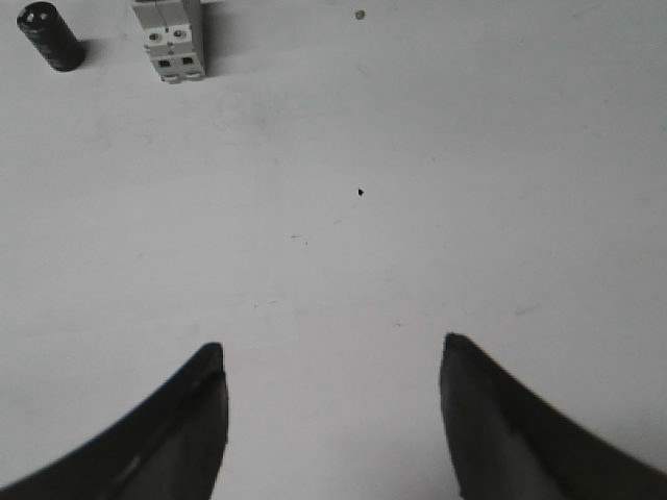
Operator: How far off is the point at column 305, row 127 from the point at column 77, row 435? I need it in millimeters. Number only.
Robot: 258
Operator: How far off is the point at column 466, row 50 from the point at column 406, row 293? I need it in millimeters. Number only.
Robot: 210
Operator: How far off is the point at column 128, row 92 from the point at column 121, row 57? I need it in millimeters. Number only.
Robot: 36
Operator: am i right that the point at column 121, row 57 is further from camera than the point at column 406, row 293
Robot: yes
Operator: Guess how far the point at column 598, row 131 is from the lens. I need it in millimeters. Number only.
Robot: 385
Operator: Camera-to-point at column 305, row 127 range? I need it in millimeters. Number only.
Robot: 394
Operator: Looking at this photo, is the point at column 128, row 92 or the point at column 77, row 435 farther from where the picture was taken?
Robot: point at column 128, row 92
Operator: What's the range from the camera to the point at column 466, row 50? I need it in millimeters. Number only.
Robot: 416
